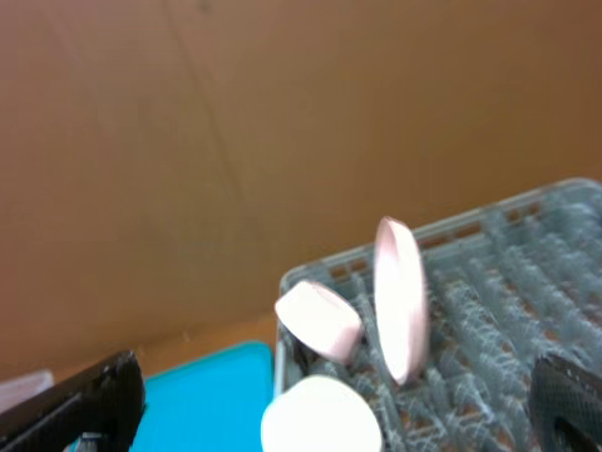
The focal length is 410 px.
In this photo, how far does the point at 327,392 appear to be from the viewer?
1.319 ft

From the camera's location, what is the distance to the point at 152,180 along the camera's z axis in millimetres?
651

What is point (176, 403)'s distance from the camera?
630mm

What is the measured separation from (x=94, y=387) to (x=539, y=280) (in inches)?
22.36

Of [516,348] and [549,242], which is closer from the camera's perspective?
[516,348]

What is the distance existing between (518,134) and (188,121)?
496 millimetres

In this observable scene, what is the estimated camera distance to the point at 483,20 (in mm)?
528

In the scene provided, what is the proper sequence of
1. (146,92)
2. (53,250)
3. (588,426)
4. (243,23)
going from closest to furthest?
(588,426) < (243,23) < (146,92) < (53,250)

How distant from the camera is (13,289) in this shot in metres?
0.758

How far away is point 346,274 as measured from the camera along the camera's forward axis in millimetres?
643

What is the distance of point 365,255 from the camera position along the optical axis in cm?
62.8

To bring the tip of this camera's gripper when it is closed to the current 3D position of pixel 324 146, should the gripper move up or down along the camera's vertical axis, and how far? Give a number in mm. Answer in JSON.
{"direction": "up", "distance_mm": 155}

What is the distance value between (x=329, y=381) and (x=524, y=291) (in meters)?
0.299

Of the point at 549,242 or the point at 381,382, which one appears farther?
the point at 549,242

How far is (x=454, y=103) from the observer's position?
579mm

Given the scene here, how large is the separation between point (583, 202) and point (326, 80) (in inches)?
16.44

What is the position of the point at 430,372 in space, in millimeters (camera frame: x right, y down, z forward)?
(153, 172, 468)

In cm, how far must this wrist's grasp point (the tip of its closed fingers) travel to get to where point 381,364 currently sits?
43.7

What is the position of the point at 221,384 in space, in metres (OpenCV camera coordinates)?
(-0.120, 0.242, 0.631)

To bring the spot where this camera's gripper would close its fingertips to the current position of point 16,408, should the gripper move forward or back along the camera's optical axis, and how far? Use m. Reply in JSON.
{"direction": "back", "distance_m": 0.024}

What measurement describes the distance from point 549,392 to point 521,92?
23.66 inches

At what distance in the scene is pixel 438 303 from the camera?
57.9 cm

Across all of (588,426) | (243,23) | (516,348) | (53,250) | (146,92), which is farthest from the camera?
(53,250)

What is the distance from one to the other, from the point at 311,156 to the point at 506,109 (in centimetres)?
29.9

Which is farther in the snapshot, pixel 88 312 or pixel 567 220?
pixel 88 312

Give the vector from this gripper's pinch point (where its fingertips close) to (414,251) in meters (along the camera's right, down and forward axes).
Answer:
(0.109, -0.008, 0.315)

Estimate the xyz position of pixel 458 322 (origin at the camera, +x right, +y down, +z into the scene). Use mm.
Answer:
(209, 127, 523)
